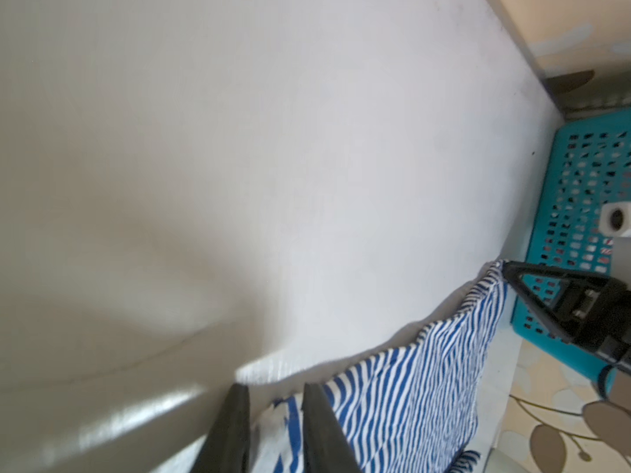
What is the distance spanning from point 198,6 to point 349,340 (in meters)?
0.13

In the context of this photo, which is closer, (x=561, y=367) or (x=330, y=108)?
(x=330, y=108)

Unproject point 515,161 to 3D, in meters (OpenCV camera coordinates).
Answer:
(0.187, -0.067, 0.308)

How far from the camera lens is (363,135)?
0.12 metres

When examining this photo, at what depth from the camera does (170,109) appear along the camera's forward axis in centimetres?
6.5

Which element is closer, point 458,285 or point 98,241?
point 98,241

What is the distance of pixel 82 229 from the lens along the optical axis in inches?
2.22

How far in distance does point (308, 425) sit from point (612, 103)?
686 millimetres

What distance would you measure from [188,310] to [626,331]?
0.39m

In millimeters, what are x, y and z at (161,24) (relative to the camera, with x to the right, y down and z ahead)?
(-34, -44, 61)

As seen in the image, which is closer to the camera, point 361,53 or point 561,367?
point 361,53

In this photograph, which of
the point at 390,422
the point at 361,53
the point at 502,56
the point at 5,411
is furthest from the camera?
the point at 502,56

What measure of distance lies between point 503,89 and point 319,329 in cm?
22.9

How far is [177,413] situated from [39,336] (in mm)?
44

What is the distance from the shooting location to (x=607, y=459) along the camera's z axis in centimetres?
62.7

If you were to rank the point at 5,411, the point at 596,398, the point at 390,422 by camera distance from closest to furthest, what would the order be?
the point at 5,411 < the point at 390,422 < the point at 596,398

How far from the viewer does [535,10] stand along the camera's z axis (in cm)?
26.8

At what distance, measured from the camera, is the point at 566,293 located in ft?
1.13

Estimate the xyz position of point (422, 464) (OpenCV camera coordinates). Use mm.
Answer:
(90, 185, 270)

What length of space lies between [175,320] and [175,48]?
2.51 inches

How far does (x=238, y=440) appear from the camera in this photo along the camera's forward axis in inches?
2.72

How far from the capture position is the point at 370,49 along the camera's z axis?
115mm

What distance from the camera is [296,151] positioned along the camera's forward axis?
0.10m
